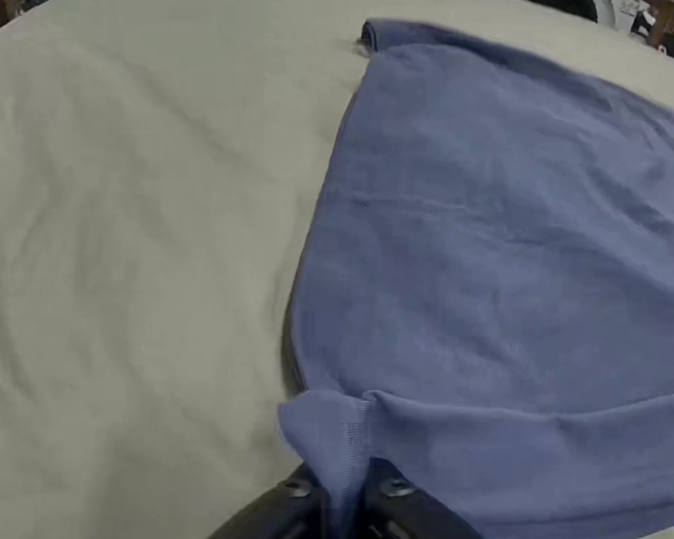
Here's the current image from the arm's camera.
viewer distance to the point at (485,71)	287 mm
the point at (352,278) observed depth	159 mm
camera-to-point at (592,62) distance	414 mm
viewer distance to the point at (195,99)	244 mm
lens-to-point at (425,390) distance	132 mm
